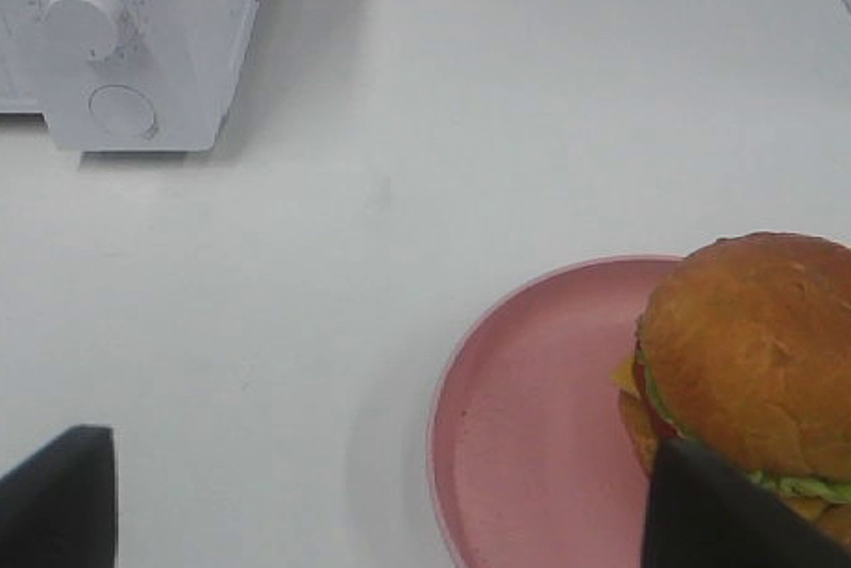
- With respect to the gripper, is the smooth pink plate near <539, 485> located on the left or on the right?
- right
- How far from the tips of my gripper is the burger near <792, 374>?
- around 22.6 cm
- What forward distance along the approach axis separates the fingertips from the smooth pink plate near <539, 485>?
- around 22.3 cm
